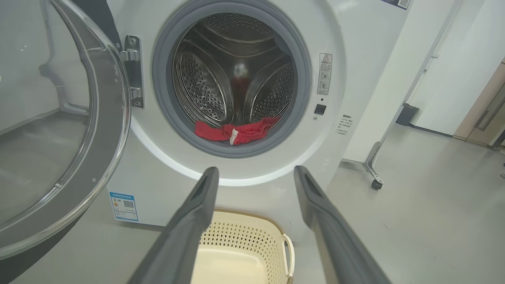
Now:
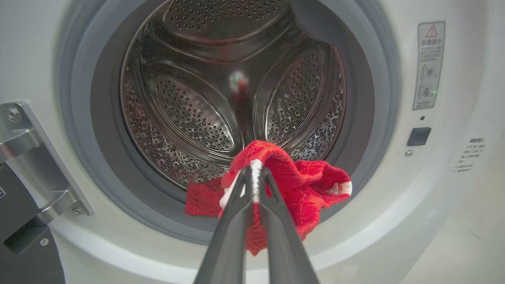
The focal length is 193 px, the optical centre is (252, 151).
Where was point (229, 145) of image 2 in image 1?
[222, 116]
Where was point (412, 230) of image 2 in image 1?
[317, 171]
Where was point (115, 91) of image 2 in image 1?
[176, 48]
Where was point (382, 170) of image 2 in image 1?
[301, 124]
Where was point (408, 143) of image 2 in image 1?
[315, 112]
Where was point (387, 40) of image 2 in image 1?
[306, 57]
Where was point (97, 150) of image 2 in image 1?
[163, 72]
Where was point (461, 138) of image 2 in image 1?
[338, 113]
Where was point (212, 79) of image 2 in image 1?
[222, 64]
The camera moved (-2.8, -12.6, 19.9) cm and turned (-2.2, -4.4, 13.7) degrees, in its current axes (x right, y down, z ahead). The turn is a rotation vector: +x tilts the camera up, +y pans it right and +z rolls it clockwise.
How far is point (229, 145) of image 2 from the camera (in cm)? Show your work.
In image 1: (222, 116)
Lens distortion: small
Without the rotation = (222, 116) rotated by (2.2, 4.4, -13.7) degrees = (228, 115)
Parallax in y = 115 - 145 = -30 px
Pixels from centre = 115 - 151 = -36 px
Depth = (focal length · move down - pixels from centre · move ahead) / parallax = (193 · (-12.6) - (-36) · 19.9) / (-30) = (-2431.8 - (-716.4)) / (-30) = -1715.4 / (-30) = 57.2 cm
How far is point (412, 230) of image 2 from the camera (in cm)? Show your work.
In image 1: (317, 171)
Lens distortion: too large to triangulate
Depth by eye ≈ 27.2 cm
